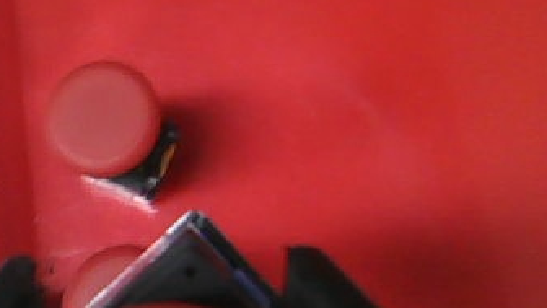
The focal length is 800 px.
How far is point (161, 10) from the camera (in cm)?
35.0
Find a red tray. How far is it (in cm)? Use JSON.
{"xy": [401, 30], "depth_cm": 33.9}
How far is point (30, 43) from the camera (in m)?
0.352
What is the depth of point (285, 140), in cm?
33.0
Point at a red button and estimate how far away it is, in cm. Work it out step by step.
Location: (105, 114)
Opposite edges: (65, 158), (144, 78)
Apparent size = sqrt((144 - 65)^2 + (158 - 78)^2) = 112 px
True size: about 3.6 cm
Depth = focal length * true size / apparent size = 800 * 3.6 / 112 = 25.7 cm
